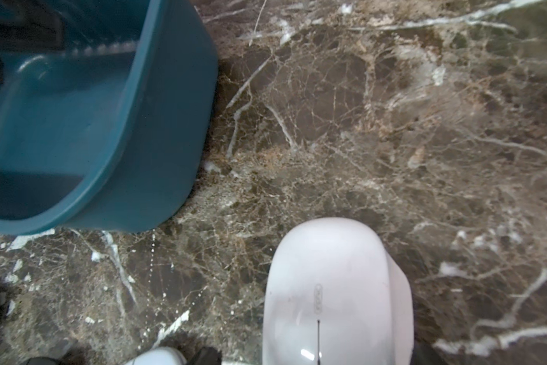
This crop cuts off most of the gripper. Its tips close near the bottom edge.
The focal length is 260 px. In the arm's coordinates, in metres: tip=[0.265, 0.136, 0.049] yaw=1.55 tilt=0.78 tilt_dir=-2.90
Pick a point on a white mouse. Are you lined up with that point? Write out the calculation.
White mouse: at (336, 302)
Spot straight below the gripper: (317, 357)
Gap right in the picture ~ 0.008 m
Gap up in the picture ~ 0.019 m
Picture right, in the arm's axes = (cos(yaw), sin(yaw)) = (cos(1.55), sin(1.55)) = (0.021, 1.000)
Picture up, in the arm's axes = (-sin(yaw), cos(yaw)) = (-1.000, 0.021)
Move = gap right * picture right + gap up * picture up = 0.008 * (0.021, 1.000) + 0.019 * (-1.000, 0.021) = (-0.019, 0.008) m
Goal = tip + move = (0.265, 0.136) + (-0.019, 0.008) = (0.246, 0.144) m
Length of the move = sqrt((-0.019)**2 + 0.008**2) = 0.021 m
Lined up (within 0.02 m)? 0.021 >= 0.02, so no
